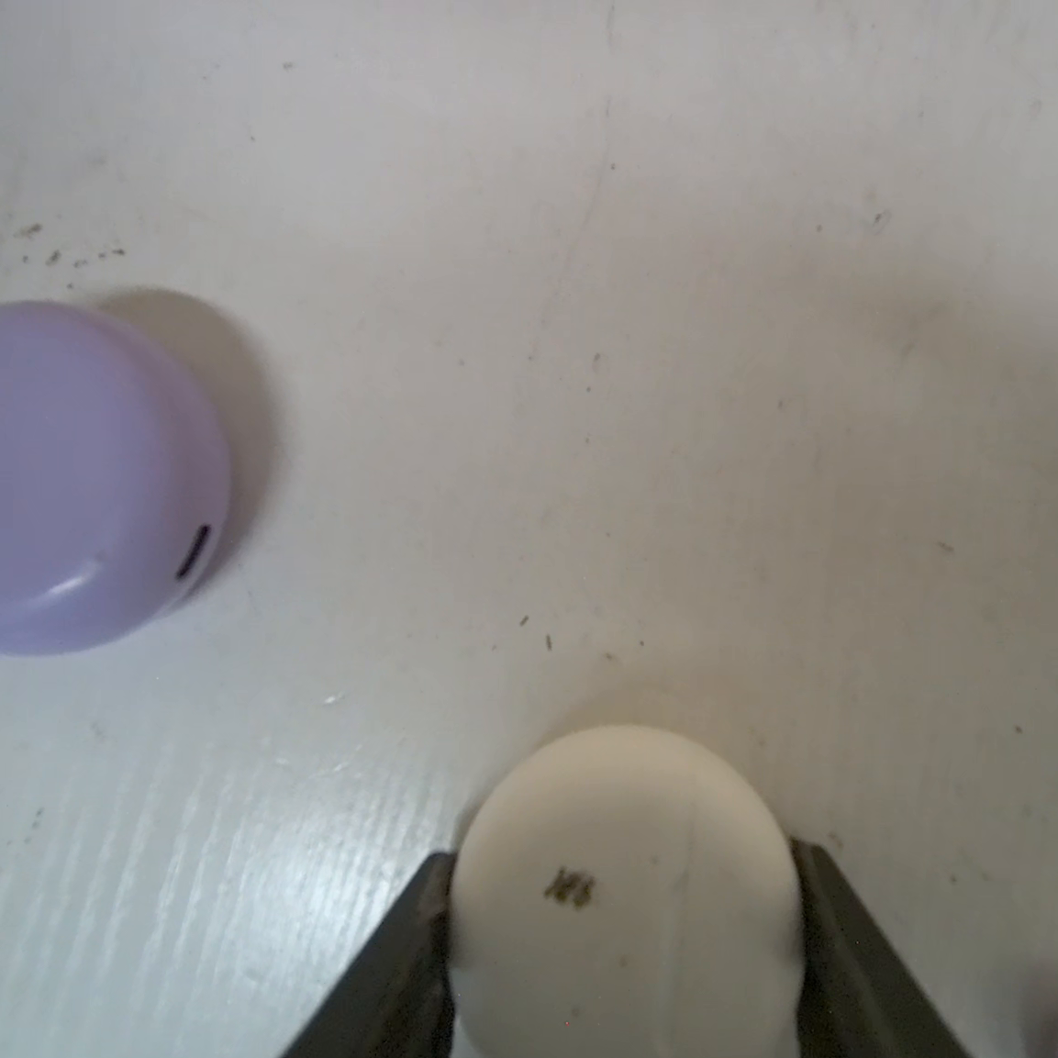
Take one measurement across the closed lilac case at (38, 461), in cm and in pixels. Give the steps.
Actual span ≈ 4.8 cm
Opposite edges: (38, 301), (38, 656)
Span in pixels = 656 − 301 = 355 px
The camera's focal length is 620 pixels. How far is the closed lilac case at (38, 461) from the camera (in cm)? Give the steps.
Depth = focal length × actual span / span in pixels = 620 × 4.8 / 355 = 8.4 cm
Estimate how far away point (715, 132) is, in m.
0.110
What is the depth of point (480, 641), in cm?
10.2
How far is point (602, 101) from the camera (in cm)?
11.0
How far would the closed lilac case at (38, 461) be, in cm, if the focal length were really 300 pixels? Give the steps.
Depth = focal length × actual span / span in pixels = 300 × 4.8 / 355 = 4.1 cm
